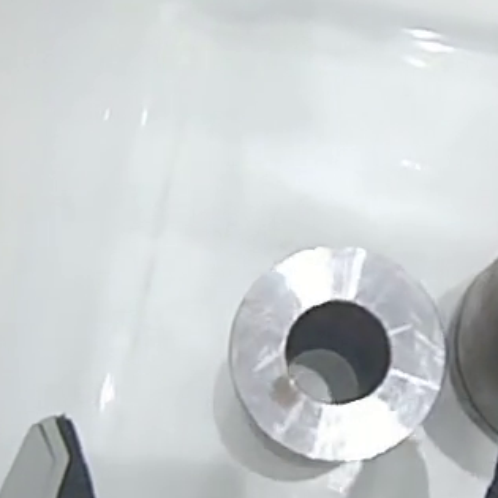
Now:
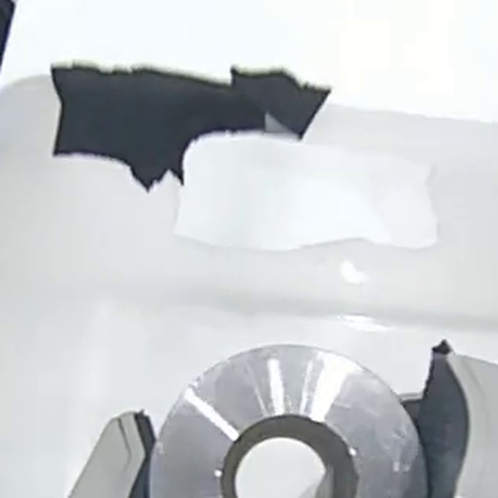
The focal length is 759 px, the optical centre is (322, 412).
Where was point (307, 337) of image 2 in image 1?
[457, 80]
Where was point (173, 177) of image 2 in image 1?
out of view
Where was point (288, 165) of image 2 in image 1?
out of view
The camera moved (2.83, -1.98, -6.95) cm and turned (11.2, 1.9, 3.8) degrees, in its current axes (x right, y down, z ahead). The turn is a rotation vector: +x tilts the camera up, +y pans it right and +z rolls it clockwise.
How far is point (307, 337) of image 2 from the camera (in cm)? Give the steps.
Same point in image 1: (457, 80)
Lens distortion: small
Corrected for the turn = (457, 80) rotated by (-11.2, -1.9, -3.8) degrees = (407, 239)
Shift in x = 407 - 307 = 100 px
Pixels from centre = 407 - 322 = 85 px
Depth = (focal length · move right - pixels from centre · move ahead) / shift = (759 · 2.83 - 85 · (-6.95)) / 100 = (2147.97 - (-590.75)) / 100 = 2738.72 / 100 = 27.4 cm
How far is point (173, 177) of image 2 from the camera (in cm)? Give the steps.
Same point in image 1: out of view, so can't triangulate
Estimated depth ≈ 20.7 cm
